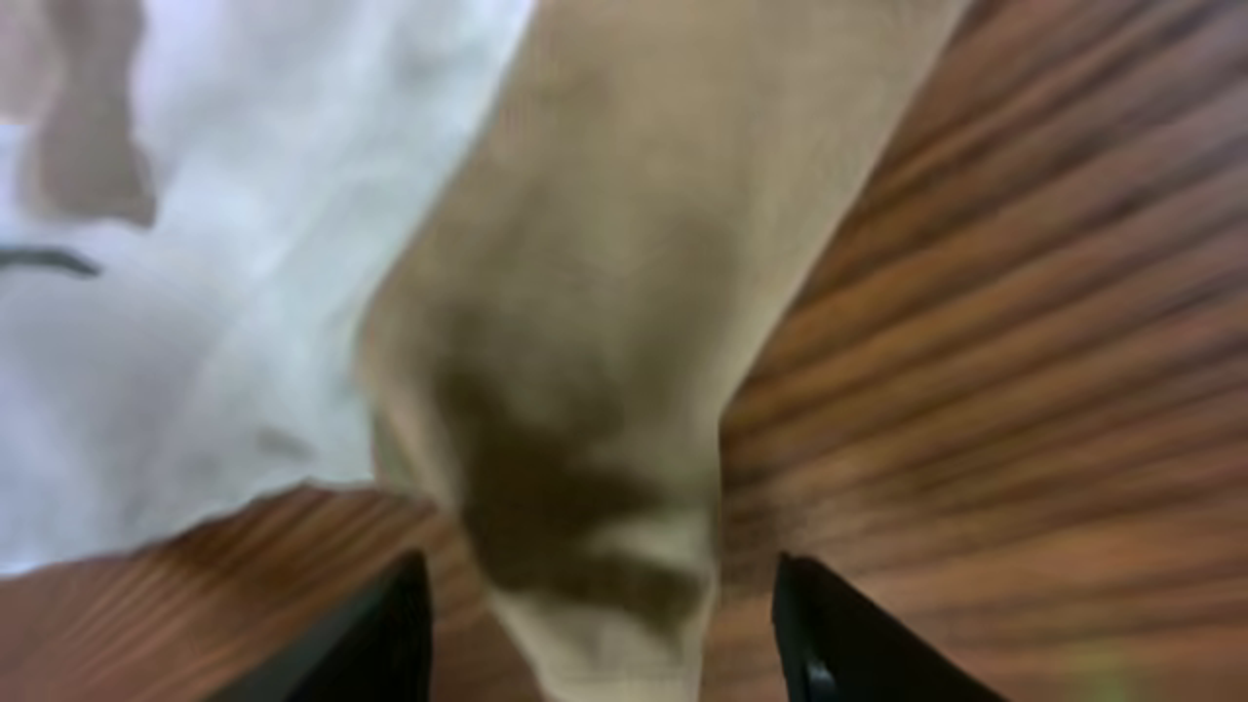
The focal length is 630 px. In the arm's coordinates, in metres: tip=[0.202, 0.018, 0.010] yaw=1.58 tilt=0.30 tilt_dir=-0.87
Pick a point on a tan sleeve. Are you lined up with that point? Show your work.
Tan sleeve: at (591, 285)
Where the gripper would land: (644, 486)
Offset right in the picture ≈ -0.009 m
Offset up in the picture ≈ 0.038 m
Picture right, in the arm's axes = (cos(yaw), sin(yaw)) = (cos(1.58), sin(1.58)) = (-0.009, 1.000)
Picture up, in the arm's axes = (-sin(yaw), cos(yaw)) = (-1.000, -0.009)
Move = offset right × picture right + offset up × picture up = -0.009 × (-0.009, 1.000) + 0.038 × (-1.000, -0.009) = (-0.038, -0.009) m
Target = tip + move = (0.202, 0.018) + (-0.038, -0.009) = (0.164, 0.009) m
Distance to move = √((-0.038)² + (-0.009)²) = 0.039 m
Lined up (within 0.02 m)? 0.039 ≥ 0.02, so no
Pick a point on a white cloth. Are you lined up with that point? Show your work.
White cloth: at (184, 406)
Where the gripper would land: (644, 486)
Offset right in the picture ≈ -0.107 m
Offset up in the picture ≈ -0.009 m, after correcting for the viewing angle (in raw pixels, the point is above the landing spot)
Picture right, in the arm's axes = (cos(yaw), sin(yaw)) = (cos(1.58), sin(1.58)) = (-0.009, 1.000)
Picture up, in the arm's axes = (-sin(yaw), cos(yaw)) = (-1.000, -0.009)
Move = offset right × picture right + offset up × picture up = -0.107 × (-0.009, 1.000) + (-0.009) × (-1.000, -0.009) = (0.010, -0.107) m
Target = tip + move = (0.202, 0.018) + (0.010, -0.107) = (0.212, -0.089) m
Distance to move = √(0.010² + (-0.107)²) = 0.107 m
Lined up (within 0.02 m)? 0.107 ≥ 0.02, so no
